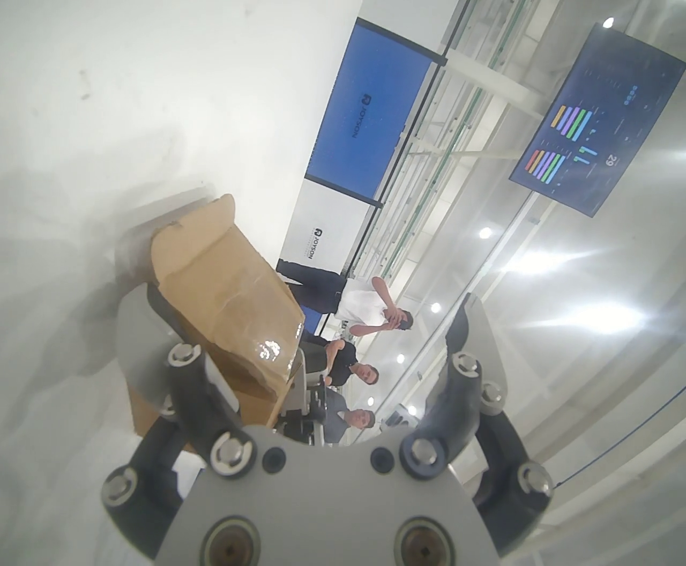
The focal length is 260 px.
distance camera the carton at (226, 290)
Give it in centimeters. 12.4 cm
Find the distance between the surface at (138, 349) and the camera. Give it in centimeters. 8.2 cm
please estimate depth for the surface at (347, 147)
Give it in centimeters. 270.3 cm
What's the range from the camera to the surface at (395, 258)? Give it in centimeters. 527.1 cm
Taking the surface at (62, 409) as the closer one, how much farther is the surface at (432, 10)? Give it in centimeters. 202.8 cm
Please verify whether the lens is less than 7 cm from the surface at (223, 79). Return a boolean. false
